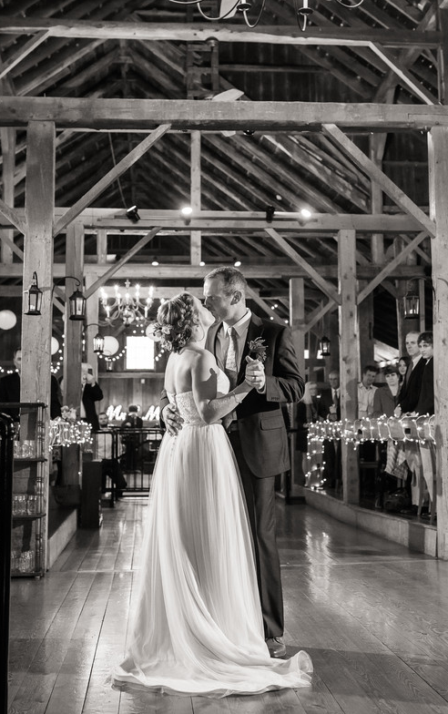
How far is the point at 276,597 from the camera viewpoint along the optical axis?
409 centimetres

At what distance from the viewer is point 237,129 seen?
293 inches

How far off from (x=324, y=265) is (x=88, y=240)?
6.07m

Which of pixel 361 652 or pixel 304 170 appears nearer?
pixel 361 652

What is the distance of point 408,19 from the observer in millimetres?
10693

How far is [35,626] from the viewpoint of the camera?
16.0ft

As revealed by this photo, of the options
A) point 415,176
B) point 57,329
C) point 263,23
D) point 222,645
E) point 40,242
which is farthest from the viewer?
point 57,329

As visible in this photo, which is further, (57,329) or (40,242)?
(57,329)

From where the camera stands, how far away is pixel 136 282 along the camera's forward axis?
20.1 metres

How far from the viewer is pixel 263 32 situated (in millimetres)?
7761

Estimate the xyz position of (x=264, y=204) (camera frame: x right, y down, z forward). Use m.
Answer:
(0.77, -2.90, 16.82)

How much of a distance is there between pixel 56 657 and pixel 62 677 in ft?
1.18

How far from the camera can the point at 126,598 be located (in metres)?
5.61

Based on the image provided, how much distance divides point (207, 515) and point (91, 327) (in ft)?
38.9

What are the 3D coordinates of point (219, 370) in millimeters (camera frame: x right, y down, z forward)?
(-18, 58, 4028)

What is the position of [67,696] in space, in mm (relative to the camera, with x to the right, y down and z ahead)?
(-598, 1301, 3529)

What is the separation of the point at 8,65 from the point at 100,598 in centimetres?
469

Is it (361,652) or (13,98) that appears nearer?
(361,652)

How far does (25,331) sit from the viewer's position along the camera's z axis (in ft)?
23.3

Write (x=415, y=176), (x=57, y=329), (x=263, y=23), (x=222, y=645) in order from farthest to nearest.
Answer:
(x=57, y=329) → (x=415, y=176) → (x=263, y=23) → (x=222, y=645)

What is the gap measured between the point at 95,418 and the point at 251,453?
27.5ft

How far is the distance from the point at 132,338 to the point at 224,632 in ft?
63.0

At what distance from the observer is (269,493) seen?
163 inches
